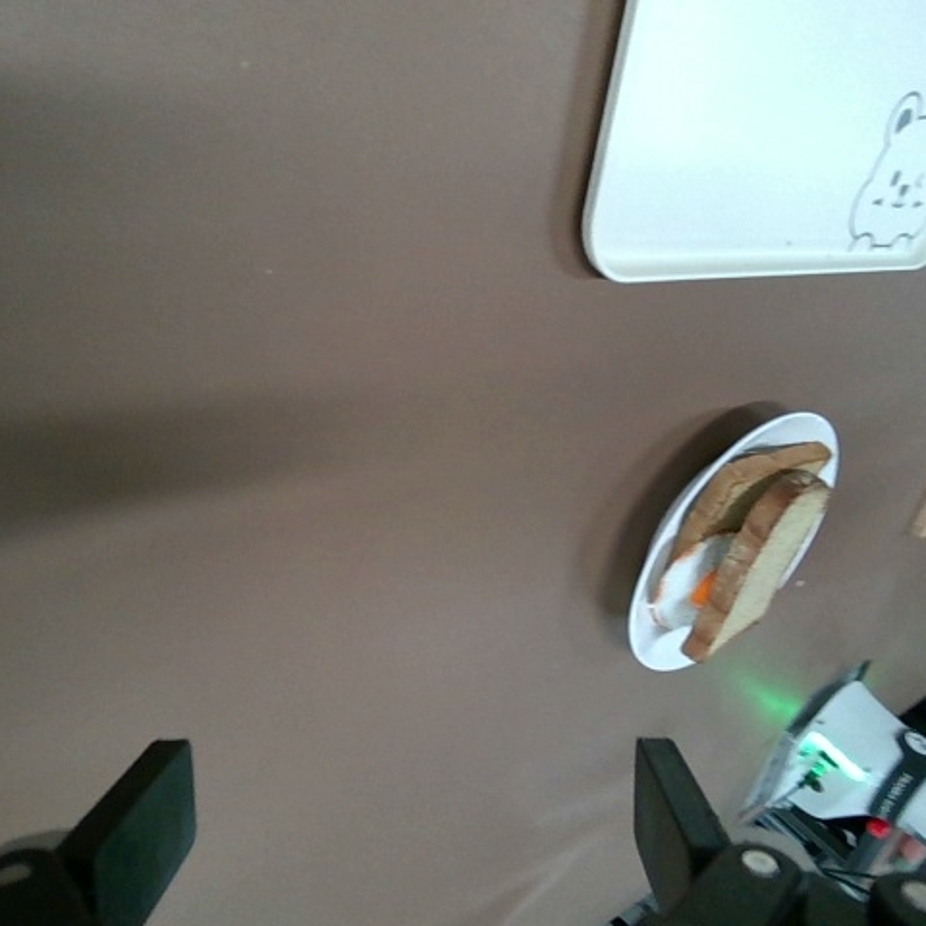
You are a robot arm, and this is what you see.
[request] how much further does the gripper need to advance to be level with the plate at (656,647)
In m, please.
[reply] The plate at (656,647) is 0.396 meters ahead.
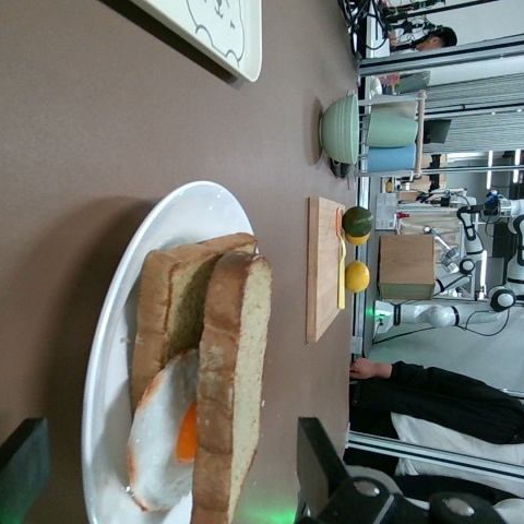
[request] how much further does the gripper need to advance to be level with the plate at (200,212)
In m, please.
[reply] The plate at (200,212) is 0.098 meters ahead.
